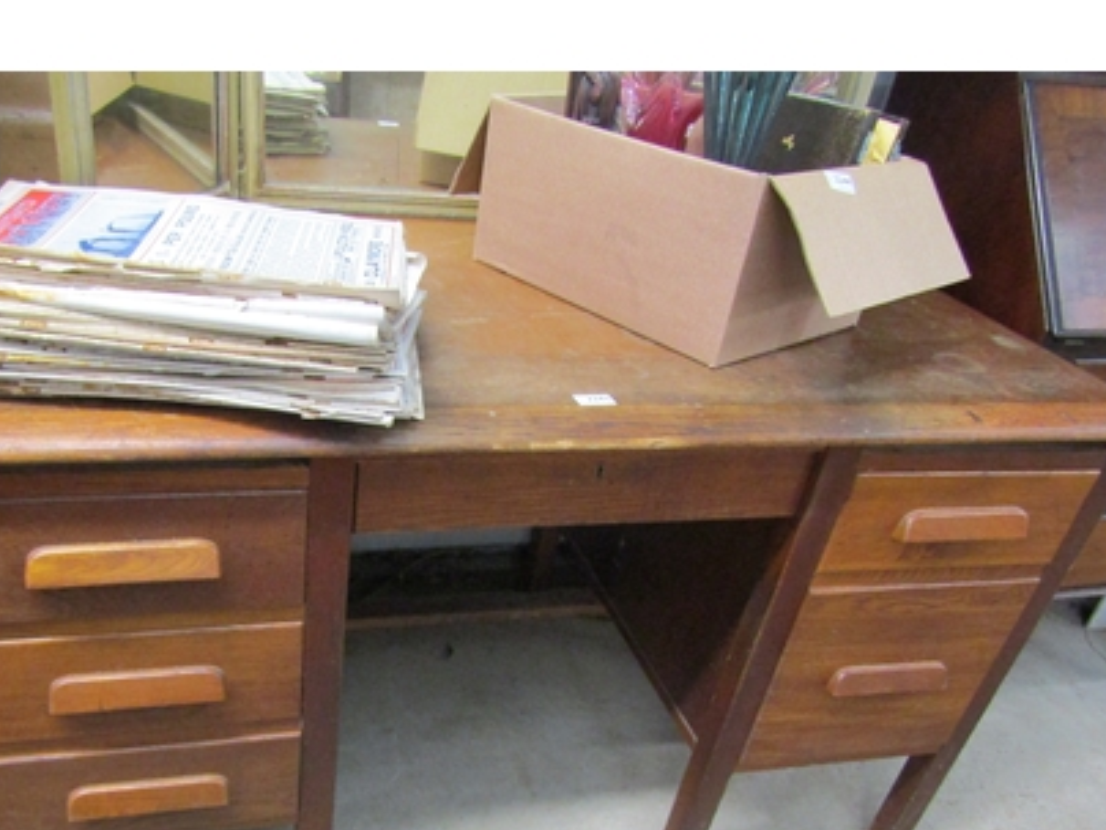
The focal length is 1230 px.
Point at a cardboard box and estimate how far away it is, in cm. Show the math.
Location: (699, 234)
Edge pixels: (453, 190), (967, 272)
Size in the image = √((967 - 453)² + (272 - 190)²) = 520 px
Actual size ≈ 65.3 cm
Depth = focal length × actual size / size in the image = 1230 × 65.3 / 520 = 154.5 cm
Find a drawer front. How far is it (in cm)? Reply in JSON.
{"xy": [113, 560], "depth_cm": 129.9}
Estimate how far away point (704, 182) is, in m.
1.468
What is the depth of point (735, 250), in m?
1.460
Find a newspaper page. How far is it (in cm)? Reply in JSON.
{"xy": [198, 236], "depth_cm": 135.0}
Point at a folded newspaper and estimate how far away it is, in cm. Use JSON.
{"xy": [154, 302], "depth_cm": 122.1}
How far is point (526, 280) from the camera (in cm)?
172.4
